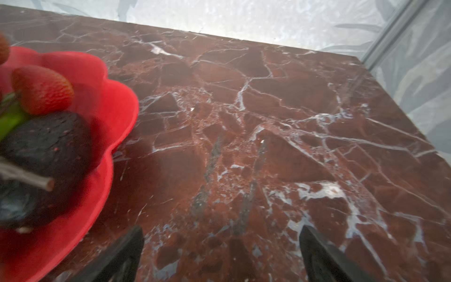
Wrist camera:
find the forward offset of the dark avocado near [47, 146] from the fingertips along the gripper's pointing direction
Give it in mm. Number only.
42

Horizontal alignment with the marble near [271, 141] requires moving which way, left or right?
right

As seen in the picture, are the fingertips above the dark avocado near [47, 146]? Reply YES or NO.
NO

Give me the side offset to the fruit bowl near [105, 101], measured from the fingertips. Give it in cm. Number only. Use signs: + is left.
11.4

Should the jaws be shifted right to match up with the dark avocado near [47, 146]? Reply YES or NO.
NO

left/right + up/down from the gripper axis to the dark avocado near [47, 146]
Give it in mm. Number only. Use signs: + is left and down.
125, -32

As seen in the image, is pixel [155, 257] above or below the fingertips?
below

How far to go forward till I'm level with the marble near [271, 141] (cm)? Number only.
11.6

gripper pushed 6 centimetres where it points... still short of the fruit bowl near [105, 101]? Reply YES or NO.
YES

